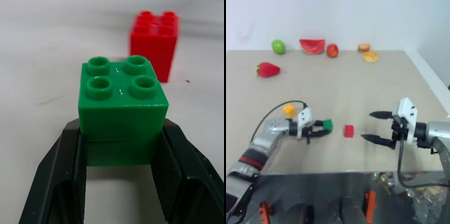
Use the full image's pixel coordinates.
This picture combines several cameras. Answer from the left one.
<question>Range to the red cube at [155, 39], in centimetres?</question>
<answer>12.4</answer>
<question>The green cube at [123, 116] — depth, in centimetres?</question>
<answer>7.0</answer>
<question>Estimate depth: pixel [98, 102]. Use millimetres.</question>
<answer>69</answer>
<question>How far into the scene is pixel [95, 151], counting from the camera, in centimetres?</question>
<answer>8.2</answer>
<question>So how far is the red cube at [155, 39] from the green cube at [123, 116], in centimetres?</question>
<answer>7.8</answer>
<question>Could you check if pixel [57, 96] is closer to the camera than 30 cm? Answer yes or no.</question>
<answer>Yes</answer>
